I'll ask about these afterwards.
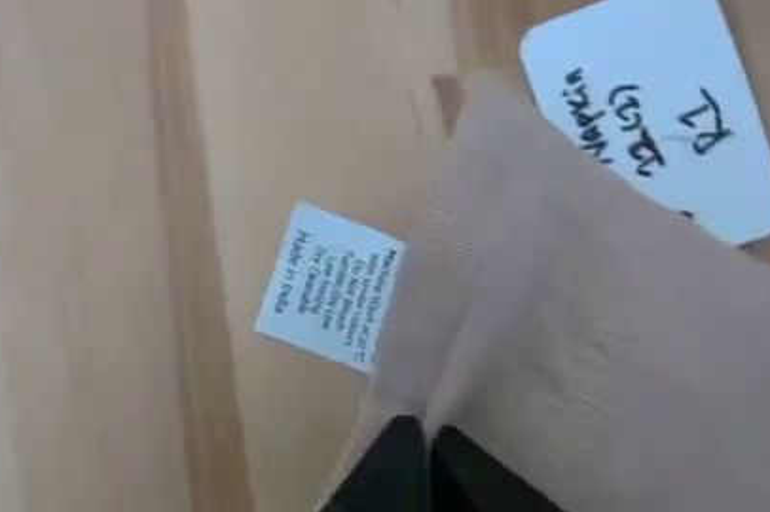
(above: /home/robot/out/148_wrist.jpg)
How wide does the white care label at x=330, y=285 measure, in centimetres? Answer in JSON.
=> {"result_cm": 2.1}
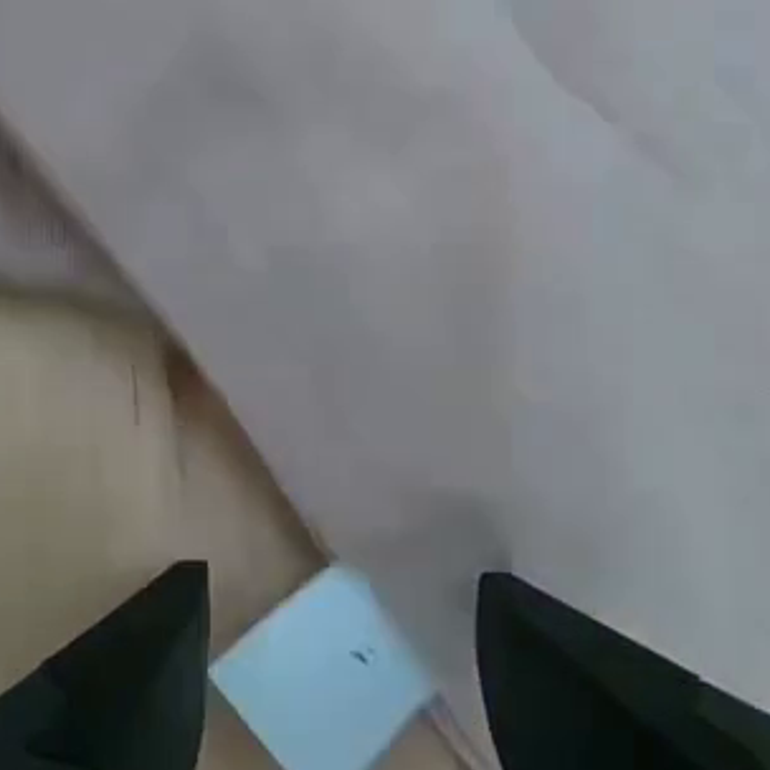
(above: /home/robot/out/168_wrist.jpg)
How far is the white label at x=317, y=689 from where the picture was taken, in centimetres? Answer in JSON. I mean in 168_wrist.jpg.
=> {"result_cm": 11.5}
